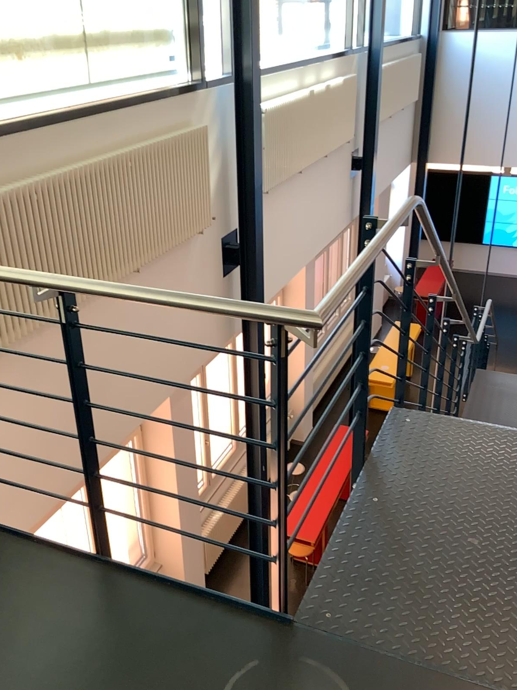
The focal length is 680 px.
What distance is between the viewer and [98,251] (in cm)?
393

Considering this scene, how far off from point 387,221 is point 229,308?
945 millimetres

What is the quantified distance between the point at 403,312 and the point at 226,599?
6.11 ft

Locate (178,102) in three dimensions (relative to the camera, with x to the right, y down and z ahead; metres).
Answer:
(-0.55, -1.67, 4.69)

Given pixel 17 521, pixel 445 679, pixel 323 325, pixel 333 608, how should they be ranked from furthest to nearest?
pixel 17 521 > pixel 333 608 > pixel 445 679 > pixel 323 325

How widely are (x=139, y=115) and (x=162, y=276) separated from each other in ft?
3.48

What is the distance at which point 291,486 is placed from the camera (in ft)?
6.73

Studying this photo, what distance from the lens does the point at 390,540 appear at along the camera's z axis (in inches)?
89.9

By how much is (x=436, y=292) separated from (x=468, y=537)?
1.60 meters

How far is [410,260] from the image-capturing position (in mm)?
3410

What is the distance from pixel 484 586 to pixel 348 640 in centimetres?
48

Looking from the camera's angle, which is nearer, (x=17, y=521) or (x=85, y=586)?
(x=85, y=586)

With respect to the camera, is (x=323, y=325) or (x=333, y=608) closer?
(x=323, y=325)

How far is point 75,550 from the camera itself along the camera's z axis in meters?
2.25

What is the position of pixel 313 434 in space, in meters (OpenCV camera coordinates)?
(0.17, 0.28, 2.11)

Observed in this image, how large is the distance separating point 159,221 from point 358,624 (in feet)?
10.5

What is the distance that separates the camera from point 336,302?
5.50ft

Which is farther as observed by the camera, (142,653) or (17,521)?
(17,521)

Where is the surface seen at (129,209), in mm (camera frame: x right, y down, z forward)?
(-799, -846, 4222)

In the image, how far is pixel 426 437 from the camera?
2827mm

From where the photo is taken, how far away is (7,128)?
3361 millimetres

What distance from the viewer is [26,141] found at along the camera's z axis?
3463 millimetres

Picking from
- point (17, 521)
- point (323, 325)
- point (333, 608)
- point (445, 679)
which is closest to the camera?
point (323, 325)
